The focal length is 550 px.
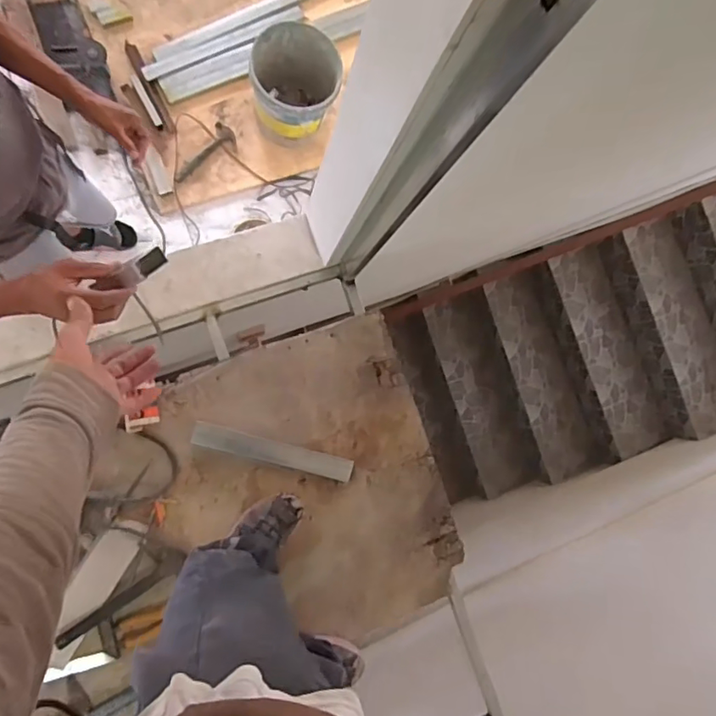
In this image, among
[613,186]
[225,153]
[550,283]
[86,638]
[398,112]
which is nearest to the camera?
[398,112]

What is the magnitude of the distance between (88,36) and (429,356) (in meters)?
1.867

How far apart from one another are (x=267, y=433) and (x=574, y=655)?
95.6cm

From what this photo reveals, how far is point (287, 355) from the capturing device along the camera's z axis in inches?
47.62

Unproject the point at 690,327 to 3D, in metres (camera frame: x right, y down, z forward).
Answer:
(1.348, -0.126, 2.225)

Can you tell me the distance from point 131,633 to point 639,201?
2.306 meters

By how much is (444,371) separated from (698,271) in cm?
115.1

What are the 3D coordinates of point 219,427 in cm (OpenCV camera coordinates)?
(-29.8, 14.9, 117.8)

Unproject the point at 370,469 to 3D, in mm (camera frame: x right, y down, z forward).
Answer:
(27, 248, 1220)

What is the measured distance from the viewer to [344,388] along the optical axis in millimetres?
1228

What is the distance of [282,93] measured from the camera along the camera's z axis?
1.832 metres

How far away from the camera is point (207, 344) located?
1.187 m

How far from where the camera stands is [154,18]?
185.1cm

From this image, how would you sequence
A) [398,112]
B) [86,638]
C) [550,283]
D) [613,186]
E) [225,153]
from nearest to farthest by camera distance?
[398,112] → [86,638] → [225,153] → [613,186] → [550,283]

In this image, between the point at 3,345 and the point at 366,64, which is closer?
the point at 366,64

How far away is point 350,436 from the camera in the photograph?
1221 mm

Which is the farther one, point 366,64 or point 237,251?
point 237,251

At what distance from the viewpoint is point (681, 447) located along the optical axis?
2.199m

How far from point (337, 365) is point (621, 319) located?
1668mm

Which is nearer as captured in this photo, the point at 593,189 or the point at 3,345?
the point at 3,345

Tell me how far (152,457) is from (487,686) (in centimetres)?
88.1

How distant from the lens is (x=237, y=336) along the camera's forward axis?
181.6 centimetres

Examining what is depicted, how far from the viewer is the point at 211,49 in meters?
1.875
